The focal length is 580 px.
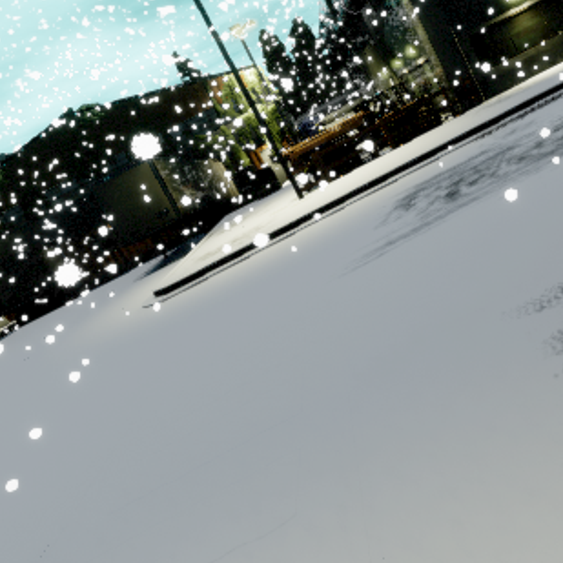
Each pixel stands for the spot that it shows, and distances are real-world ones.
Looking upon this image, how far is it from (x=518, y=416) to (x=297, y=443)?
6.32 feet

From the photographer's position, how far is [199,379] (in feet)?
26.2

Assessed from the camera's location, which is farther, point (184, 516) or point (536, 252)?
point (536, 252)

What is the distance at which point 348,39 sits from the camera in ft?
112

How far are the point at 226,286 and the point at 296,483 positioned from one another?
9.03 metres

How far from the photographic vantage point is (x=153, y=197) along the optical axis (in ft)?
79.6

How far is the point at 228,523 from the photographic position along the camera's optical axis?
4445mm

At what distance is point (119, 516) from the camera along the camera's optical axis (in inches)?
220

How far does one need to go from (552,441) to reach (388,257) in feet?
17.7

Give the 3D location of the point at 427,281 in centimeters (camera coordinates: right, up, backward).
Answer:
(171, 1, -668)

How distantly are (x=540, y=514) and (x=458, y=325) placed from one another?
8.04ft

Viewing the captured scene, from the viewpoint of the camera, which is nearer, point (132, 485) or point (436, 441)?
point (436, 441)

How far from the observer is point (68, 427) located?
30.6 ft

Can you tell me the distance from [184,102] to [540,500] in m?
38.1

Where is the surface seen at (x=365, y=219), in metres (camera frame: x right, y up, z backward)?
(1.80, 1.34, -12.18)

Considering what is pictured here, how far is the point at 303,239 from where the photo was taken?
13.9 meters

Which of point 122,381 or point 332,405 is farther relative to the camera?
point 122,381

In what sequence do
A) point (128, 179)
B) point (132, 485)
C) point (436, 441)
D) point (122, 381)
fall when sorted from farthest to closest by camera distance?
point (128, 179) → point (122, 381) → point (132, 485) → point (436, 441)

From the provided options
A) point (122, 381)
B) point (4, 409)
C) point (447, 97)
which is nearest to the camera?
point (122, 381)

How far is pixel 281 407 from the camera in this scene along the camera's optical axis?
5757mm

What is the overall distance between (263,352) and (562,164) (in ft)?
16.8

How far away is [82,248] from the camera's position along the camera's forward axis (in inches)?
1609

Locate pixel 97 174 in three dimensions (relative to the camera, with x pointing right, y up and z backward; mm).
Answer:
(-11615, 7213, -39515)
